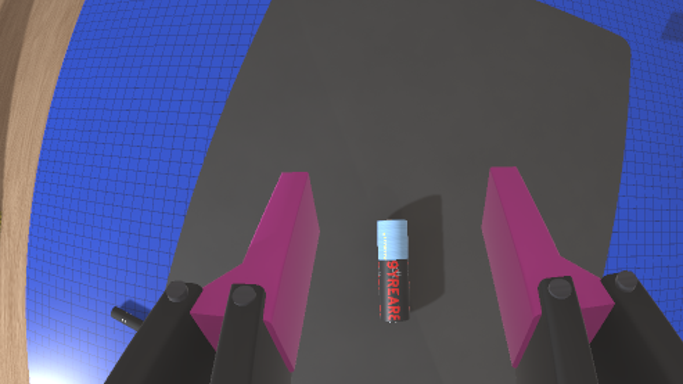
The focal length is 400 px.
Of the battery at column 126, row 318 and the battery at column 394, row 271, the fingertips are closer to the battery at column 394, row 271.
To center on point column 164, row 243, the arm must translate left.
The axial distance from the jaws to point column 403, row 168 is 16 centimeters.
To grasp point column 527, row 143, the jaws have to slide right.
